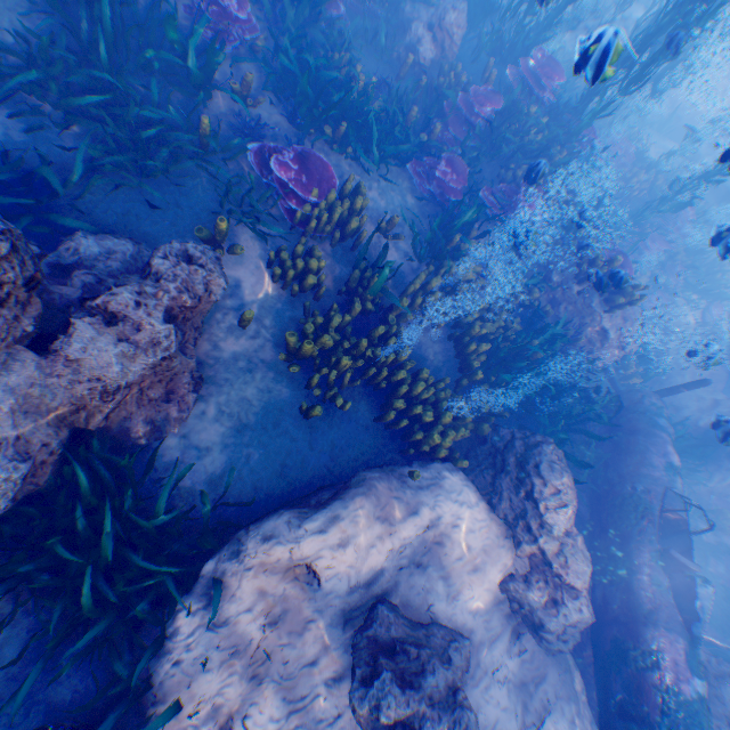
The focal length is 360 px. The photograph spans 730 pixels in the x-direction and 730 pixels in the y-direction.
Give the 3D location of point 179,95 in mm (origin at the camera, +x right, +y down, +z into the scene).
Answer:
(-3120, -4541, 6145)

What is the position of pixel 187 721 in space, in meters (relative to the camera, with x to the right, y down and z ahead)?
(-1.73, 3.47, 3.55)

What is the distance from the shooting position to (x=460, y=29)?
9367mm

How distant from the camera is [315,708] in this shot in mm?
4020

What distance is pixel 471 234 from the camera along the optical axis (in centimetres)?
805

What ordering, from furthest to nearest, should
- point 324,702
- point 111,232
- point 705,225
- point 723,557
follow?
point 705,225, point 723,557, point 111,232, point 324,702

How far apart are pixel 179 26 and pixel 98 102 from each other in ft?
6.54

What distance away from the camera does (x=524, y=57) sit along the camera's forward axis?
32.4 feet

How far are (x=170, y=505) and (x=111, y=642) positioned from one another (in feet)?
4.27

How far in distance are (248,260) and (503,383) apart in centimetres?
506

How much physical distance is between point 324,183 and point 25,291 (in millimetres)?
4475

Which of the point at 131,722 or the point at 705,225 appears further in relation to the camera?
the point at 705,225

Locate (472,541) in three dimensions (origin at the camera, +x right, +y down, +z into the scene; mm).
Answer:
(1548, 2531, 5242)

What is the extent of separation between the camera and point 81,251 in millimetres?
4367

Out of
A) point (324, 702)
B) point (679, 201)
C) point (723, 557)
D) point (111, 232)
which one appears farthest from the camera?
point (679, 201)

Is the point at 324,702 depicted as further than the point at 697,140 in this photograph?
No

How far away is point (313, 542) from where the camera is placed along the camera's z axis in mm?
4066

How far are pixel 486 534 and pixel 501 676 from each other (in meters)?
1.90

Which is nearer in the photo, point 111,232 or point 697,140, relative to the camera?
point 111,232

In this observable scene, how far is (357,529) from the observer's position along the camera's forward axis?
4.32 m

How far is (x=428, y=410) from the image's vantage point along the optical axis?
5.76 m

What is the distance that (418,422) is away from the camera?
587cm

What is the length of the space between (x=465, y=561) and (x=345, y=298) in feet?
14.9
